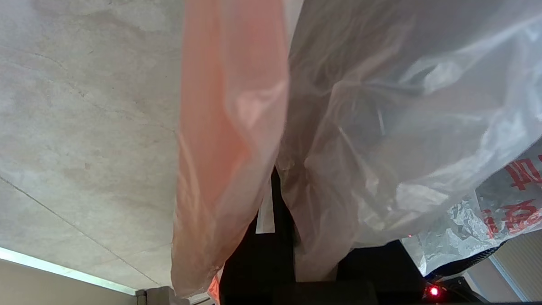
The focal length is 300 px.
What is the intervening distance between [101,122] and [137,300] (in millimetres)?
784

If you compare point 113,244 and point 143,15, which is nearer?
point 143,15

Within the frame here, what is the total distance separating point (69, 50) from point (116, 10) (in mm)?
69

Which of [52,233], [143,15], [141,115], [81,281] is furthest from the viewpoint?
[81,281]

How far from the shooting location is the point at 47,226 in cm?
51.6

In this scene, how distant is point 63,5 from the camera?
0.276 metres

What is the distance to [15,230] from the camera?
497 mm

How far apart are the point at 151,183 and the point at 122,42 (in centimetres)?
26.2

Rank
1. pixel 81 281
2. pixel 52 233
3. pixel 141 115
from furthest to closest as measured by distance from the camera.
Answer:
pixel 81 281 → pixel 52 233 → pixel 141 115

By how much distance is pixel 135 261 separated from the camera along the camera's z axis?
28.35 inches

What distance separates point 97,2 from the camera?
11.13 inches

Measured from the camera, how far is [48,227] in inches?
20.45

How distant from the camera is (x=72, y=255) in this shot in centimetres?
61.3

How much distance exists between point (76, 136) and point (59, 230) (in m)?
0.254

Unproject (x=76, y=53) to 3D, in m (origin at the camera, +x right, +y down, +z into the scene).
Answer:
(-0.207, -0.105, 0.312)

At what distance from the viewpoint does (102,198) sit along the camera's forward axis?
1.648ft

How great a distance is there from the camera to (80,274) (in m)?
0.681

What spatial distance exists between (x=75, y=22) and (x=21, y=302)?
1.822ft

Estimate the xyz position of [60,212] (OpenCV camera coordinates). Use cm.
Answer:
(-35.9, 10.3, 49.9)

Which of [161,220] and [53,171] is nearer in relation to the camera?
[53,171]

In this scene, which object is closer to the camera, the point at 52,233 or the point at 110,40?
the point at 110,40

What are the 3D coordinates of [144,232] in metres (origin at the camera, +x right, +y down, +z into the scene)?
(-0.270, 0.170, 0.624)

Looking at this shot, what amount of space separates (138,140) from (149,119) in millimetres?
45
